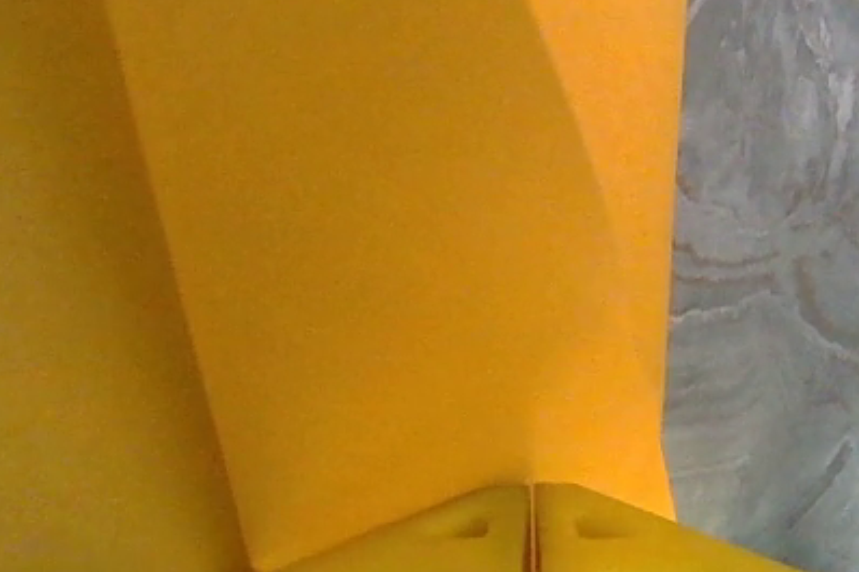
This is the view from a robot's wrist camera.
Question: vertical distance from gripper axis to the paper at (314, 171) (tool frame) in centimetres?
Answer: A correction of 4.7 cm up.

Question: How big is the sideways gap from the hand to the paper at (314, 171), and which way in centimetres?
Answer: 1.6 cm to the left, more or less.

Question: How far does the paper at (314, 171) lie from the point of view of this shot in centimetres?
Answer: Somewhere near 6.4 cm.

